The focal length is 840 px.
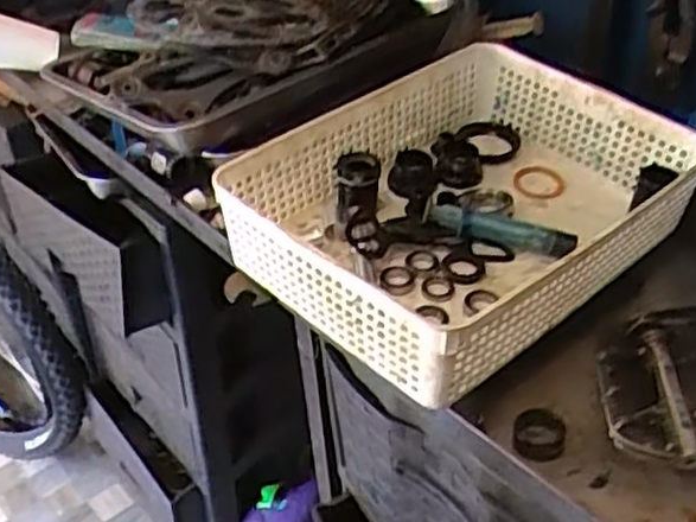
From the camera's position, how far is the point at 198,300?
3.443 ft

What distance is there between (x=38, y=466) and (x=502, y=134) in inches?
48.55

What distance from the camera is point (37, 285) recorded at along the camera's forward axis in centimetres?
140.9

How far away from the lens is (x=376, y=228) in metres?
0.678

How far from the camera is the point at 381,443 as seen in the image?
2.271 feet

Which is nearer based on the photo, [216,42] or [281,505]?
[216,42]

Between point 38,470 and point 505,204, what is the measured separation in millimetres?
1256

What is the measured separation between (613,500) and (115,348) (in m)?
0.885

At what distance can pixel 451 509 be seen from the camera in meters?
0.666

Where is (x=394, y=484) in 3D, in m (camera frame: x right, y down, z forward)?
(0.040, 0.192, 0.718)

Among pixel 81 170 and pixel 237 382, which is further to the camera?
pixel 237 382

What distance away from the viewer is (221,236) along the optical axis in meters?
0.743

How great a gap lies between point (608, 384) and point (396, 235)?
0.682ft

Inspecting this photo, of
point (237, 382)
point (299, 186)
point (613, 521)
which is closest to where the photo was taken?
point (613, 521)

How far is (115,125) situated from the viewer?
852 mm

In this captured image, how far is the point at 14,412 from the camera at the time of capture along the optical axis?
170.9 centimetres

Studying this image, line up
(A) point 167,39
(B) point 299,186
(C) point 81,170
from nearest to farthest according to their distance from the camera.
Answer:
(B) point 299,186
(A) point 167,39
(C) point 81,170

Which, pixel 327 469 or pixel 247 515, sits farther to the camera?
pixel 247 515

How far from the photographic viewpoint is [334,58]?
780 millimetres

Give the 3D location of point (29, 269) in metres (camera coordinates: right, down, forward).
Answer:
(-0.545, 0.015, 1.423)

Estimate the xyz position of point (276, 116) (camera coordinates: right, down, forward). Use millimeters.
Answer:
(-66, -133, 770)

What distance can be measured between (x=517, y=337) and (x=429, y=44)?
0.406 meters

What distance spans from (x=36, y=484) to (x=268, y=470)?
60.0 cm
